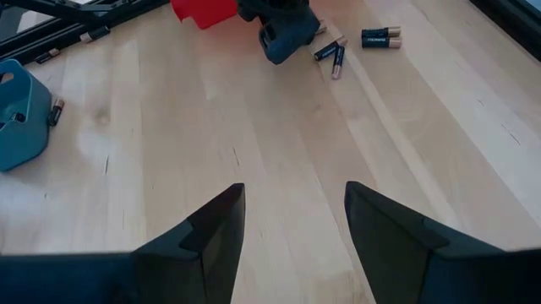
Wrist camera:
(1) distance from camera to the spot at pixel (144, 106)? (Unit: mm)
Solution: 375 mm
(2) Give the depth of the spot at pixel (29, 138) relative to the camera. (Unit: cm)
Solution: 36.1 cm
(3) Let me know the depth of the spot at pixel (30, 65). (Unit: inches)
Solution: 19.6 in
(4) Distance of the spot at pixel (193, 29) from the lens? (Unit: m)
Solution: 0.427 m
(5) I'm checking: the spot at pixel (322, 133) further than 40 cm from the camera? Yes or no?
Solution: no
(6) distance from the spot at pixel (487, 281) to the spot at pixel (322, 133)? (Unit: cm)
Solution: 24.5 cm
